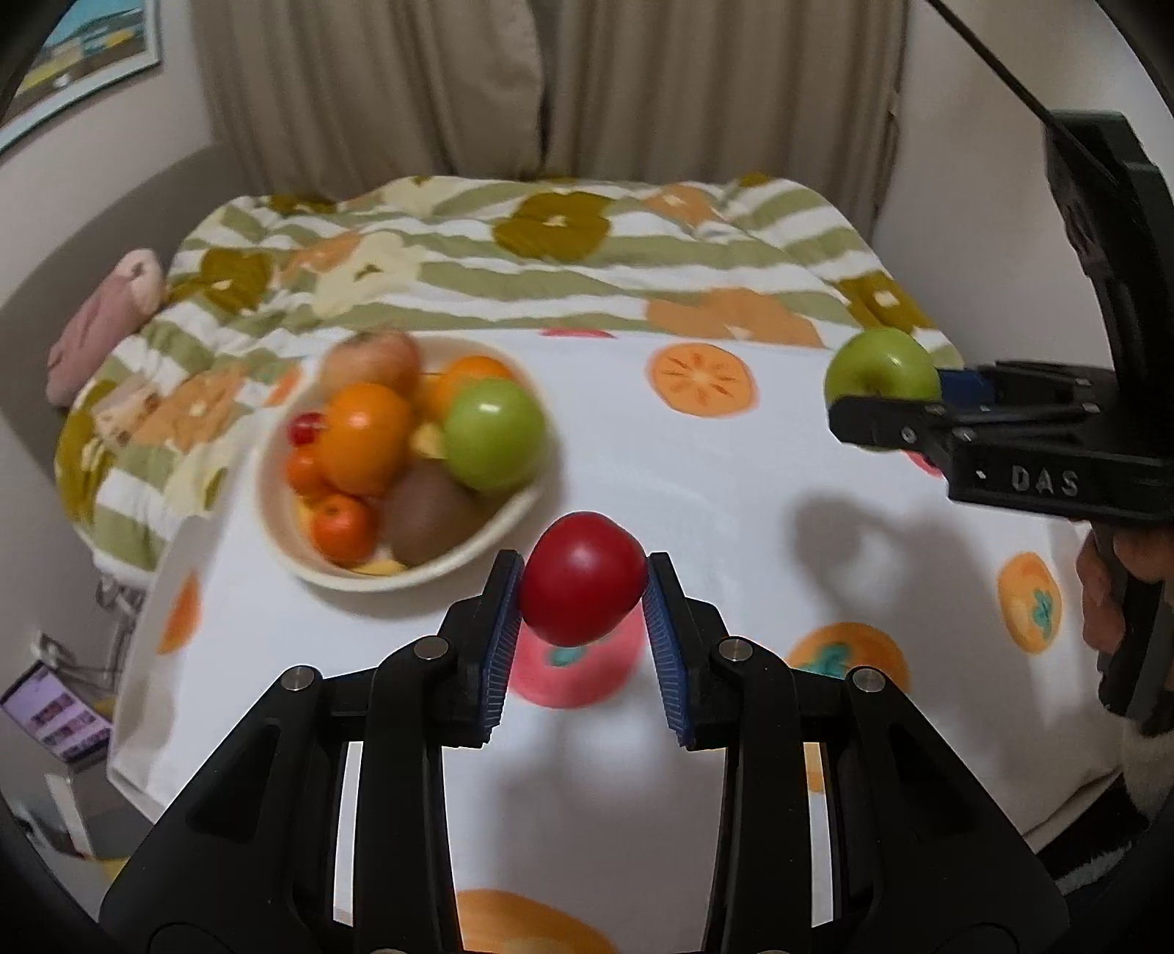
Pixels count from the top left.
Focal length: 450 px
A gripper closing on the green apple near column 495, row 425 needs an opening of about 1.9 in.
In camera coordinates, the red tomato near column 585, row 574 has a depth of 4.2 in.
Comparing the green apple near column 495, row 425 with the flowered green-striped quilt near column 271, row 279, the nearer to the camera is the green apple.
